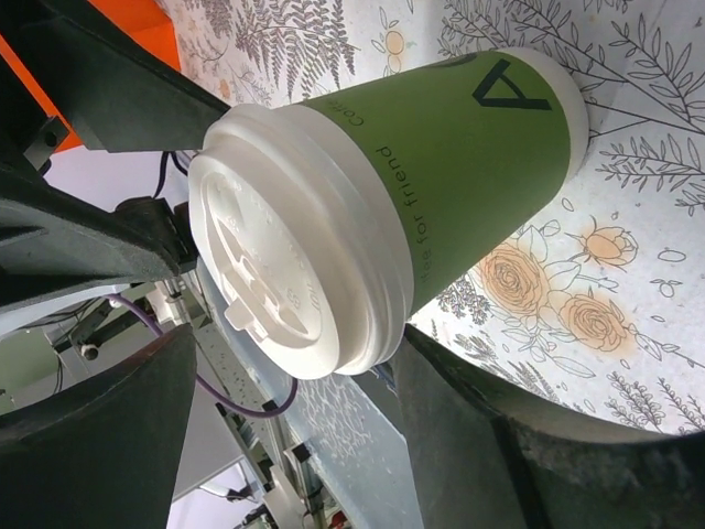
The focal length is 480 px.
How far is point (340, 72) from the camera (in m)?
0.278
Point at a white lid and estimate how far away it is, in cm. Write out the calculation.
Pixel: (300, 281)
Edge pixels: (227, 115), (340, 371)
Size in the image = sqrt((340 - 227)^2 + (371 - 115)^2) = 280 px
Actual size ≈ 7.7 cm
Depth = focal length * actual size / size in the image = 480 * 7.7 / 280 = 13.2 cm
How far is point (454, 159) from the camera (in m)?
0.136
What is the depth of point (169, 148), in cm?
17.8
